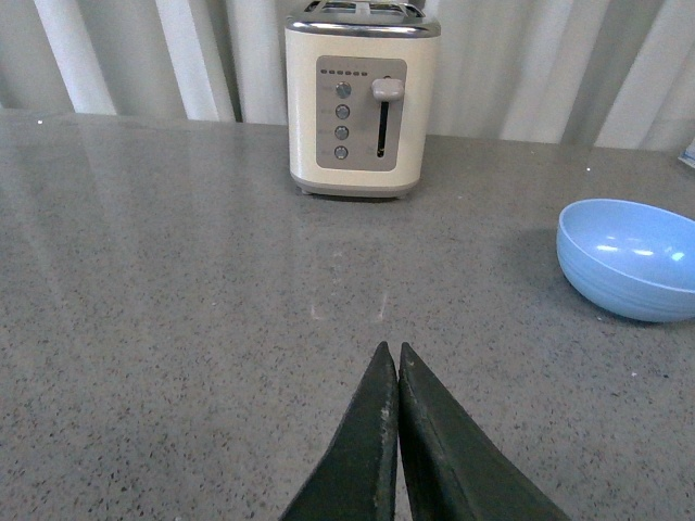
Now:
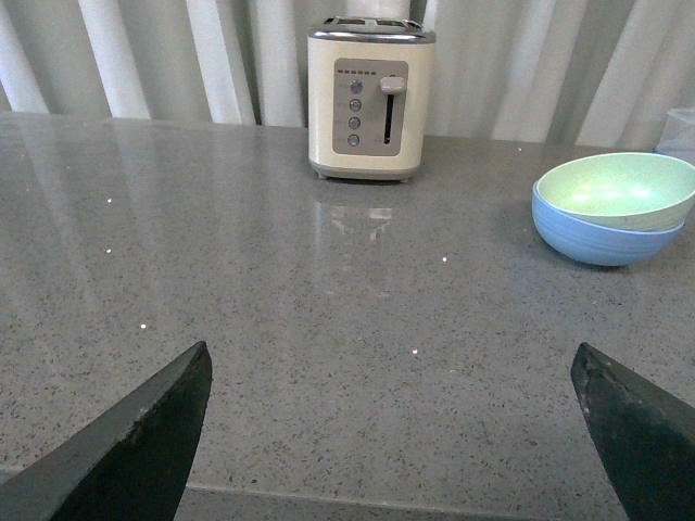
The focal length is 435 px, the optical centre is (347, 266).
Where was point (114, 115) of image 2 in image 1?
[77, 110]
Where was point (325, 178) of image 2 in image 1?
[309, 194]
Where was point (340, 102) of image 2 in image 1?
[324, 108]
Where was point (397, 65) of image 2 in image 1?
[393, 64]
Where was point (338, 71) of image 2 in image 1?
[321, 71]
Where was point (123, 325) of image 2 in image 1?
[37, 420]
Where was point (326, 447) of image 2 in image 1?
out of view
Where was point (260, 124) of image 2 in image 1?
[240, 121]
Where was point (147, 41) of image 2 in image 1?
[109, 27]
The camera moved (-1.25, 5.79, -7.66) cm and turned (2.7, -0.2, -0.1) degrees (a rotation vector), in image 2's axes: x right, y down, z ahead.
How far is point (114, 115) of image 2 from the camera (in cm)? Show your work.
In image 1: (77, 110)
Lens distortion: small
Without the rotation = (77, 110) rotated by (-2.7, 0.2, 0.1) degrees = (84, 133)
Shift in x = 84 − 114 = -30 px
Pixels from centre = 84 − 347 = -263 px
Depth = (focal length × move right − pixels from centre × move ahead) ÷ shift = (435 × (-1.25) − (-263) × (-7.66)) ÷ (-30) = (-543.75 − 2014.58) ÷ (-30) = -2558.33 ÷ (-30) = 85.3 cm
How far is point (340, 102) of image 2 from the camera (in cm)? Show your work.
In image 1: (324, 108)
Lens distortion: small
Without the rotation = (324, 108) rotated by (-2.7, 0.2, 0.1) degrees = (326, 131)
Shift in y = 131 − 102 = 29 px
Pixels from centre = 131 − 266 = -135 px
Depth = (focal length × move down − pixels from centre × move ahead) ÷ shift = (435 × 5.79 − (-135) × (-7.66)) ÷ 29 = (2518.65 − 1034.1) ÷ 29 = 1484.55 ÷ 29 = 51.2 cm
